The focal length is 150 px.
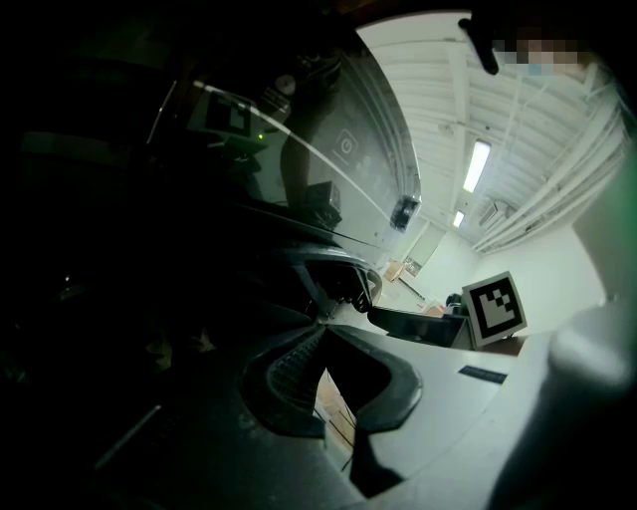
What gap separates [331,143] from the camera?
0.079 meters

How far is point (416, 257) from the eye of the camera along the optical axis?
4591 millimetres

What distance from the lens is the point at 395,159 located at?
131mm

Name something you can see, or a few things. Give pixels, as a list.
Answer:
- curved door glass (348, 170)

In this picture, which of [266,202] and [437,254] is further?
[437,254]

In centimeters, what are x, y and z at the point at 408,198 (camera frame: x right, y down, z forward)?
(13.4, -8.4, 20.6)

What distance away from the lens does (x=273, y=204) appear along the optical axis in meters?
0.091

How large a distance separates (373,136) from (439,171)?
365.9 cm

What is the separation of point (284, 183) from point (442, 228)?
5846 mm

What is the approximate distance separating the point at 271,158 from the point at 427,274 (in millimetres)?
5480

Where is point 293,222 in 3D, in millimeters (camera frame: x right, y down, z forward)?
(-20, -22, 105)

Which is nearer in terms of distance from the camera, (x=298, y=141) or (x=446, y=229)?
(x=298, y=141)

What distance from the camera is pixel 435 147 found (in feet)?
6.124

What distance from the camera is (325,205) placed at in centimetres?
11.2

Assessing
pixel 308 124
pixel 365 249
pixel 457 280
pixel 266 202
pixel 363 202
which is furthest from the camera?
pixel 457 280

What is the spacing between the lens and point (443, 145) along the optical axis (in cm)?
169.2

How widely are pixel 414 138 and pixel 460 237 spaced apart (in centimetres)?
360.7

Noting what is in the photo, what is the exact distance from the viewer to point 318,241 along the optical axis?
0.391 ft
